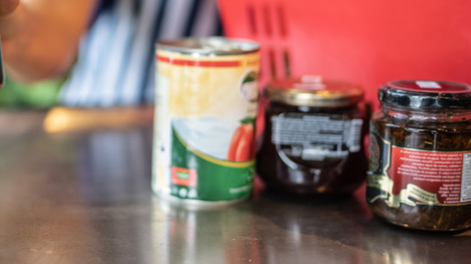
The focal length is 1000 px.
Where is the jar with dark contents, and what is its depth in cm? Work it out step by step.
Location: (313, 137)
Edges: (313, 76), (313, 195)
Apparent size = 195 - 76 = 119 px
Real size ≈ 8.2 cm
Depth = focal length * real size / apparent size = 1000 * 8.2 / 119 = 68.9 cm
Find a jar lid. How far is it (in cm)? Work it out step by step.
Location: (313, 92)
Edges: (263, 89), (363, 94)
Apparent size = sqrt((363 - 263)^2 + (94 - 89)^2) = 100 px
Real size ≈ 6.8 cm
Depth = focal length * real size / apparent size = 1000 * 6.8 / 100 = 68.0 cm
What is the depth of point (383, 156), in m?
0.64
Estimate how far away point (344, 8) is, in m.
0.74
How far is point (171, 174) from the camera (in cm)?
69.2
